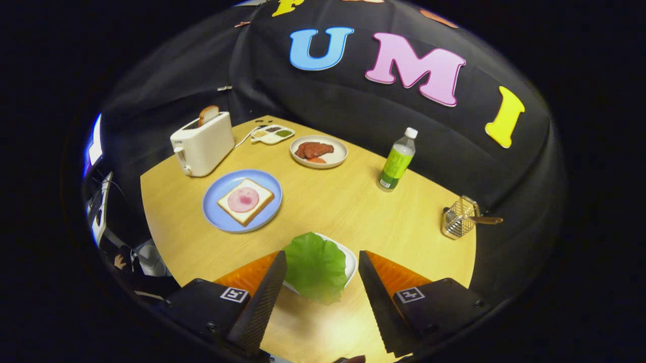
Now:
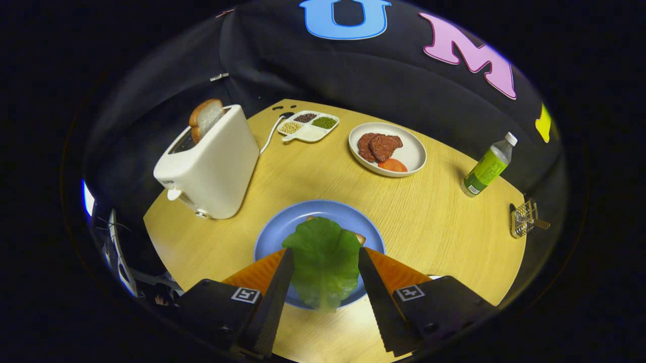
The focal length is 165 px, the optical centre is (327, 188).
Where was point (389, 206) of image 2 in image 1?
[301, 183]
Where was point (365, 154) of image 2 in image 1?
[299, 152]
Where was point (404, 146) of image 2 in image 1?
[334, 152]
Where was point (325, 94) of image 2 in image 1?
[294, 113]
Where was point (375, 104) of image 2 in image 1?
[328, 123]
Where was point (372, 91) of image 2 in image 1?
[326, 112]
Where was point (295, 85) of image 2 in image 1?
[277, 104]
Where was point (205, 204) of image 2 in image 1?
[192, 162]
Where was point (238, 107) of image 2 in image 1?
[227, 113]
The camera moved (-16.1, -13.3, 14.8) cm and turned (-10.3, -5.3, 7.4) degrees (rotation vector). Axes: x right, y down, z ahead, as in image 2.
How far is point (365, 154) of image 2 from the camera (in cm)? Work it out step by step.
Same point in image 1: (299, 152)
Lens distortion: too large to triangulate
Estimated depth ≈ 37.4 cm
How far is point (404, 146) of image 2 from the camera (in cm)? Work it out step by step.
Same point in image 1: (334, 152)
Lens distortion: too large to triangulate
Estimated depth ≈ 41.4 cm
